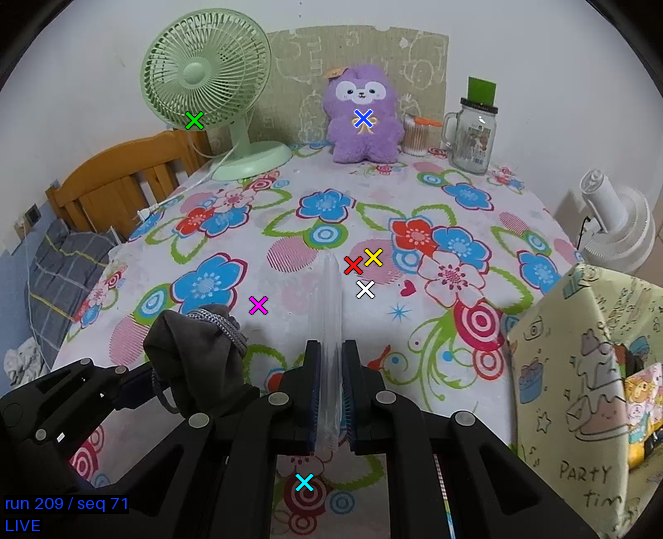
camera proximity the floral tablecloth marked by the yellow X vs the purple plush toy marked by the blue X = the floral tablecloth
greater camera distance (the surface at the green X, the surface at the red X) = the surface at the green X
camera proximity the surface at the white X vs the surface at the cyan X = the surface at the cyan X
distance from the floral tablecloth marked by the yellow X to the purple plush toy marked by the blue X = 28.0 cm
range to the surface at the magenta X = 21.7 cm
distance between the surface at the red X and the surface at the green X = 33.5 cm
